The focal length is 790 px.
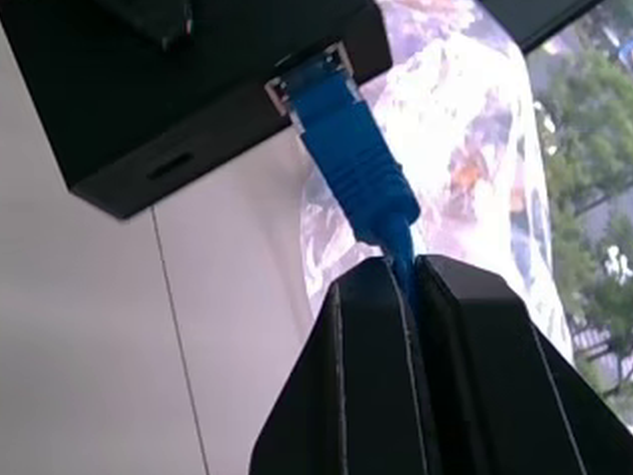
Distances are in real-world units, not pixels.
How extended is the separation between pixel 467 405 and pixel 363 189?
45 mm

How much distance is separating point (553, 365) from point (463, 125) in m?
0.39

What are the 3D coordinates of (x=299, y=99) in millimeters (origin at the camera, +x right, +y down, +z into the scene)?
(-2, -19, 110)

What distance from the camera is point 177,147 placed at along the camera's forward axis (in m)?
0.13

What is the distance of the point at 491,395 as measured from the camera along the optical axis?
6.7 cm

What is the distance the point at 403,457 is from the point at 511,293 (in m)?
0.02

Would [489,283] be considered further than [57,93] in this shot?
No

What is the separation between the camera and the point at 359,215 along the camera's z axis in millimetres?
105

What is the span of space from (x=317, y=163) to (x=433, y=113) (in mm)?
341

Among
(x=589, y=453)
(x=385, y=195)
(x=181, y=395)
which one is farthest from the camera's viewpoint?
(x=181, y=395)

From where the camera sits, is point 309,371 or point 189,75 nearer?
point 309,371

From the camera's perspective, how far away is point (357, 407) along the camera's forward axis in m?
0.07

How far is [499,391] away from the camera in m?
0.07

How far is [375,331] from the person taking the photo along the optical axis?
0.240 feet

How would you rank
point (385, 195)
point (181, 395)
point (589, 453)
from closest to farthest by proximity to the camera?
point (589, 453) < point (385, 195) < point (181, 395)

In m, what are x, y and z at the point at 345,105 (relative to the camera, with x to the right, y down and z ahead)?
(0.004, -0.018, 0.110)

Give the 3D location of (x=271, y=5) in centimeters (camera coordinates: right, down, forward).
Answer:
(-0.7, -3.6, 12.4)

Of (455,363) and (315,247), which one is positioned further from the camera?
(315,247)

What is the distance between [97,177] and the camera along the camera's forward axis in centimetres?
12.7

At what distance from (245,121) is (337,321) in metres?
0.06

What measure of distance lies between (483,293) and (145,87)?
7.0 cm

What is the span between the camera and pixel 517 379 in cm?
6.8

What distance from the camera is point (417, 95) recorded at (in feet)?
1.42
